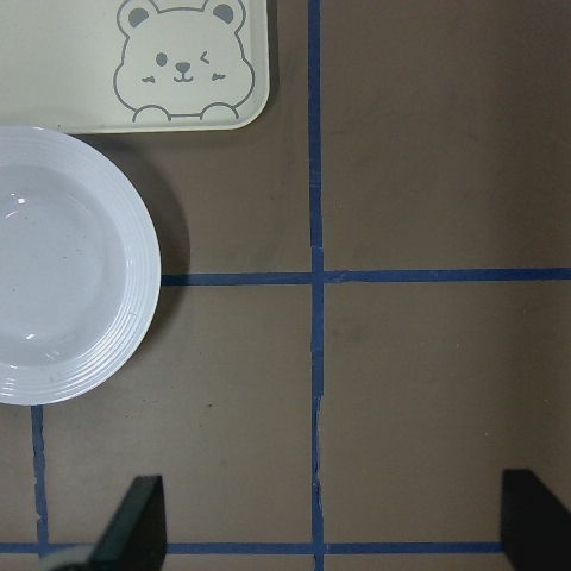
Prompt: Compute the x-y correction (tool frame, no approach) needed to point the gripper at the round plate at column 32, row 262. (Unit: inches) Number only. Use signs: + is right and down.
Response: [-9.0, -1.7]

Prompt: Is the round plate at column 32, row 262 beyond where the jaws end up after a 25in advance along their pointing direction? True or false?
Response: false

